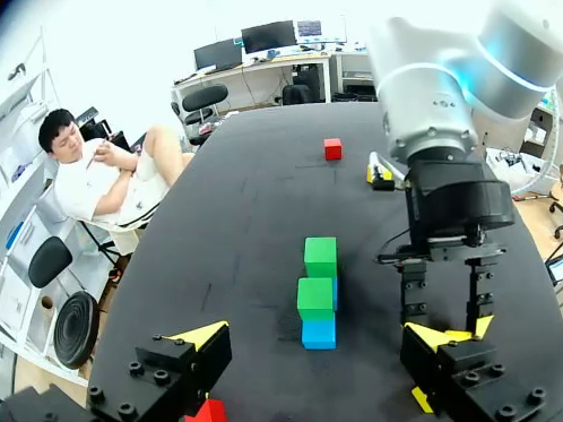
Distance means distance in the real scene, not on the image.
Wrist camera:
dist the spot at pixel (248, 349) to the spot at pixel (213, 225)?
20.5 cm
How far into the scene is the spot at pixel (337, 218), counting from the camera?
33.0 cm
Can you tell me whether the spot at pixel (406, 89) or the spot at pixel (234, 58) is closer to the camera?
the spot at pixel (406, 89)
